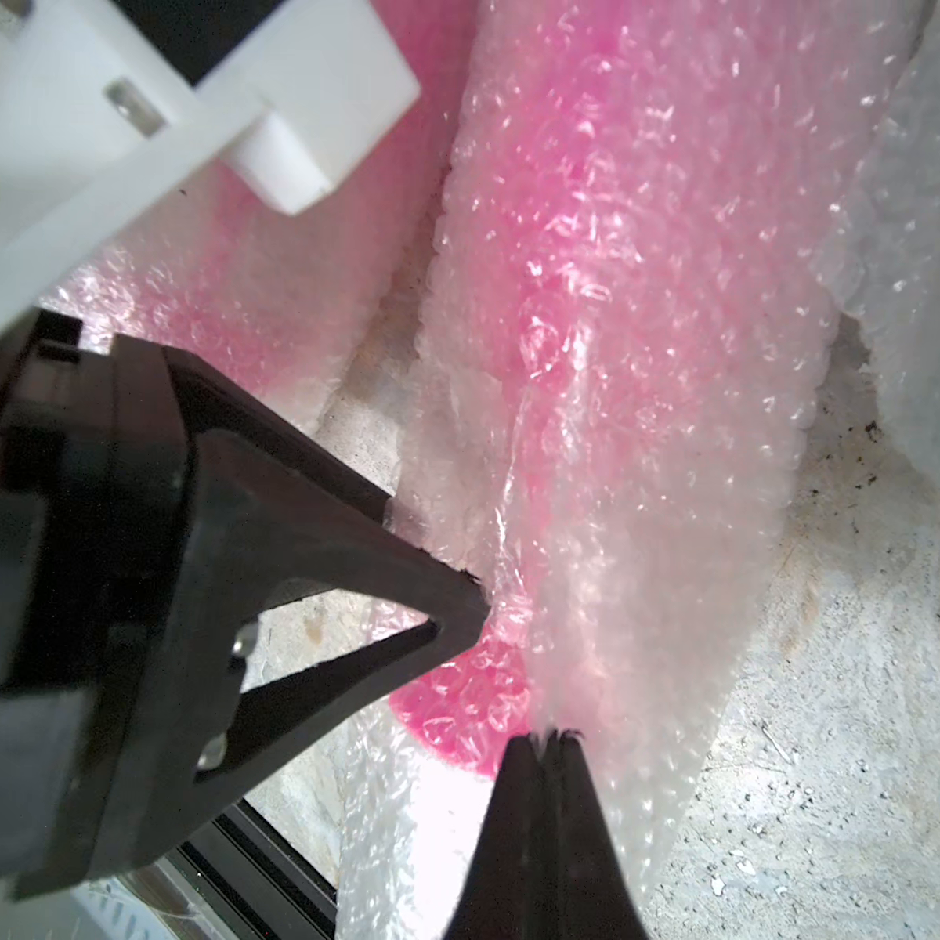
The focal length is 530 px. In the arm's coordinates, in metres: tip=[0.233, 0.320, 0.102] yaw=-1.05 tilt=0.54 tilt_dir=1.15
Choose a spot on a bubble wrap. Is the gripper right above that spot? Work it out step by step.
Bubble wrap: at (624, 366)
Spot straight below the gripper: (622, 613)
Error right in the picture ≈ 0.012 m
Error up in the picture ≈ 0.071 m
Picture right, in the arm's axes = (cos(yaw), sin(yaw)) = (cos(-1.05), sin(-1.05)) = (0.498, -0.867)
Picture up, in the arm's axes = (-sin(yaw), cos(yaw)) = (0.867, 0.498)
Move = error right × picture right + error up × picture up = 0.012 × (0.498, -0.867) + 0.071 × (0.867, 0.498) = (0.068, 0.025) m
Target = tip + move = (0.233, 0.320) + (0.068, 0.025) = (0.301, 0.345) m
Distance to move = √(0.068² + 0.025²) = 0.072 m
Lined up (within 0.02 m)? 0.072 ≥ 0.02, so no
